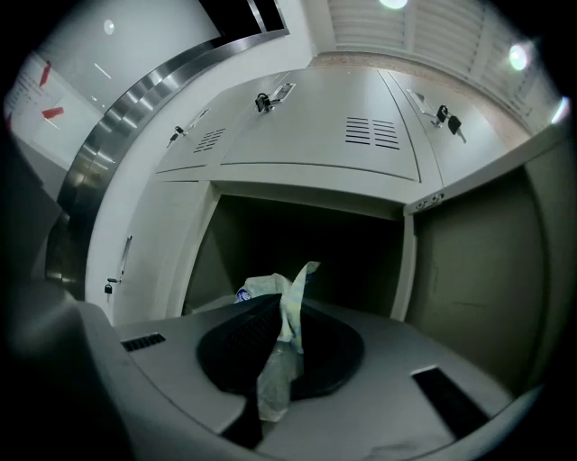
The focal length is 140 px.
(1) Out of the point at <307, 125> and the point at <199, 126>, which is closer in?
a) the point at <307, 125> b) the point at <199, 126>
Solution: a
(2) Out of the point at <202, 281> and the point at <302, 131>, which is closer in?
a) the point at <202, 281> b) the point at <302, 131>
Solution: b
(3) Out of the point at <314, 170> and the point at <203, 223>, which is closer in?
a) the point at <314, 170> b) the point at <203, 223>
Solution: a
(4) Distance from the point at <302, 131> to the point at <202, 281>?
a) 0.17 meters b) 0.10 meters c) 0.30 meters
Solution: c
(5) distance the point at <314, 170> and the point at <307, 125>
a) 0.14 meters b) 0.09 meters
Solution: b
